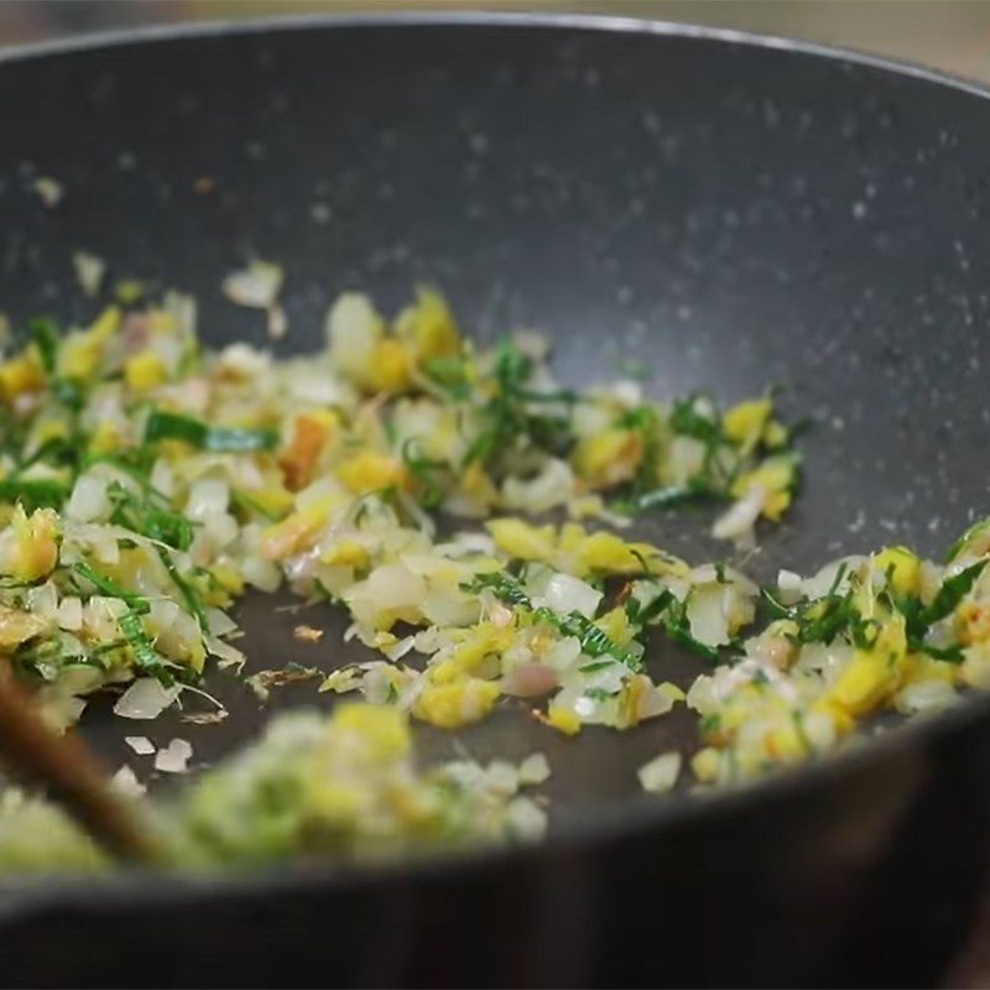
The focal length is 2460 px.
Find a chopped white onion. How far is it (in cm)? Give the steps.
Pixel: (145, 699)
Edge pixels: (114, 709), (181, 688)
Apparent span = sqrt((181 - 114)^2 + (709 - 688)^2) = 70 px
Physical span: about 1.2 cm
Distance = focal length * physical span / apparent span = 2460 * 1.2 / 70 = 42.2 cm
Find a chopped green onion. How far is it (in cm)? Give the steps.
Pixel: (207, 434)
Edge pixels: (146, 426), (275, 444)
Apparent span = sqrt((275 - 146)^2 + (444 - 426)^2) = 130 px
Physical span: about 2.6 cm
Distance = focal length * physical span / apparent span = 2460 * 2.6 / 130 = 49.2 cm
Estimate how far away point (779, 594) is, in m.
0.447
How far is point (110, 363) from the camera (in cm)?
51.6
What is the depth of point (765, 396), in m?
0.498
